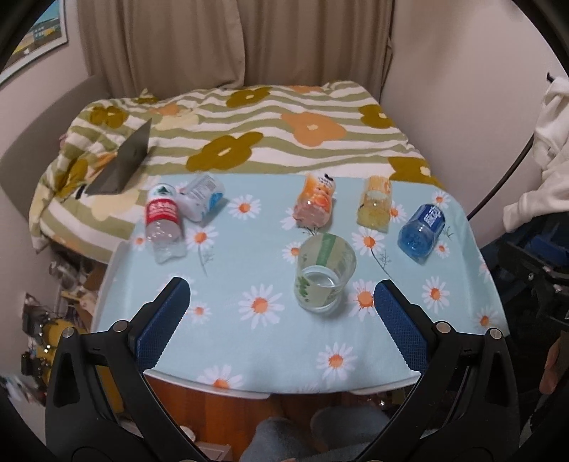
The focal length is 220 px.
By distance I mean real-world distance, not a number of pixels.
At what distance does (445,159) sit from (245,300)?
1.003m

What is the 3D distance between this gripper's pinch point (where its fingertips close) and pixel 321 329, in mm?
184

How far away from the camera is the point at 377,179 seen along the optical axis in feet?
1.197

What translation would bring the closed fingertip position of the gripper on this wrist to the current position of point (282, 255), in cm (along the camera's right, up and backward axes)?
(0.0, -2.3, -20.5)

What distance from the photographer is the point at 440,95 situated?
0.707 meters

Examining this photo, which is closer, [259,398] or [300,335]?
[259,398]

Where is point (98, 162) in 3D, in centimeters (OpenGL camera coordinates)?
(-89.8, 26.7, -75.9)

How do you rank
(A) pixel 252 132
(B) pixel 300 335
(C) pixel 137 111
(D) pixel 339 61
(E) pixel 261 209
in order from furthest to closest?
(D) pixel 339 61
(C) pixel 137 111
(A) pixel 252 132
(E) pixel 261 209
(B) pixel 300 335

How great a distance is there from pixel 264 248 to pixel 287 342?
5.89 inches

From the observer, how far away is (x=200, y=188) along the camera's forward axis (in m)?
0.345

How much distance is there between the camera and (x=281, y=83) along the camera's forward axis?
1.326 meters

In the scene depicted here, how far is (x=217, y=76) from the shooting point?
1.190 m

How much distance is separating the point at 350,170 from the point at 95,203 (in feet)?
3.092

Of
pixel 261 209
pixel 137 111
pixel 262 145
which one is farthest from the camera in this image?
pixel 137 111

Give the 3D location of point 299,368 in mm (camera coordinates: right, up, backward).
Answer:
(21, -192, -231)

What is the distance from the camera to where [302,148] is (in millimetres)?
801

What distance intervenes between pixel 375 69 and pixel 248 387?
1684mm

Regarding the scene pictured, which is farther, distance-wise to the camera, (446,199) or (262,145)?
(262,145)

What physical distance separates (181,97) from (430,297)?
1501mm

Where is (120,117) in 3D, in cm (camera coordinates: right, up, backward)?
(-86.8, 53.7, -83.6)

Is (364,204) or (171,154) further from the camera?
(171,154)

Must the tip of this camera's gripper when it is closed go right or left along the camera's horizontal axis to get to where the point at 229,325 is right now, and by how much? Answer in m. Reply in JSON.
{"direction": "left", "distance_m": 0.073}

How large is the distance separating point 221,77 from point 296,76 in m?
0.513

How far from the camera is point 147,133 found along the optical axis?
76.4 cm

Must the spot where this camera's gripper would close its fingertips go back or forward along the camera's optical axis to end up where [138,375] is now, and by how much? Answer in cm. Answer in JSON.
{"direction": "back", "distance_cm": 8.8}

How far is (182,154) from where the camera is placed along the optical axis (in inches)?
31.84

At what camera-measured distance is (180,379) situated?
0.209 meters
